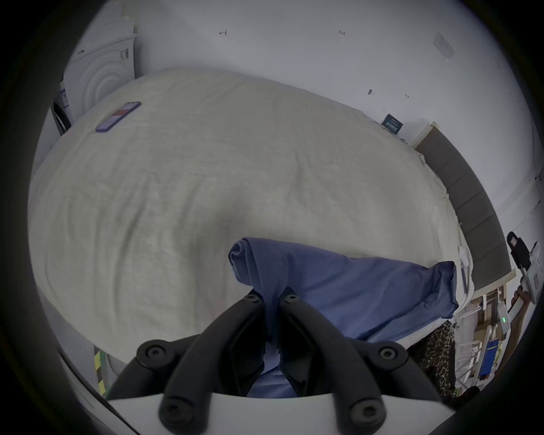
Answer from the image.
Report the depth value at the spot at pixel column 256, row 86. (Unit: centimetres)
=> Depth: 54.4cm.
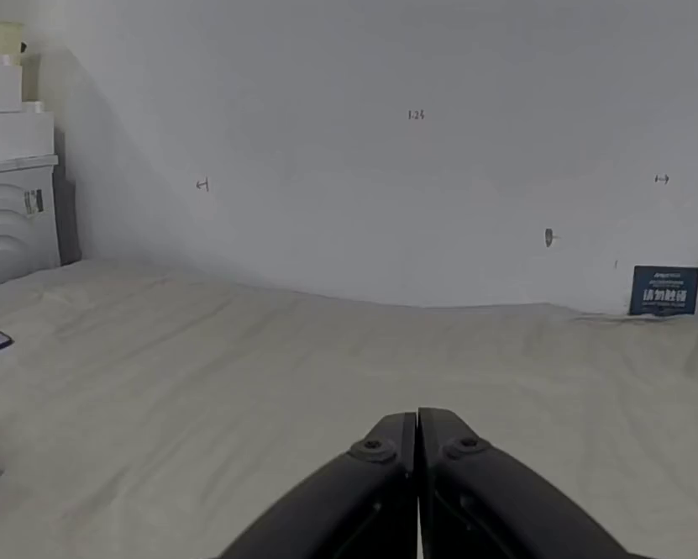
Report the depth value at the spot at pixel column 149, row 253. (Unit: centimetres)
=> Depth: 153.4cm.
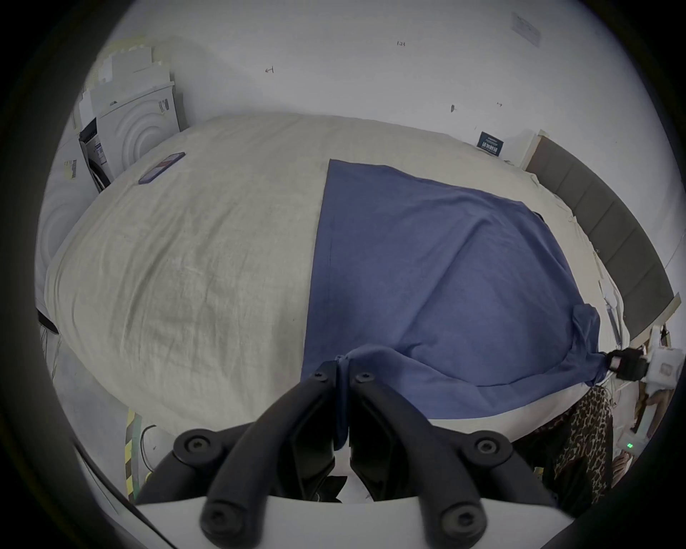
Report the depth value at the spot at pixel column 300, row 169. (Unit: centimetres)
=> Depth: 36.0cm.
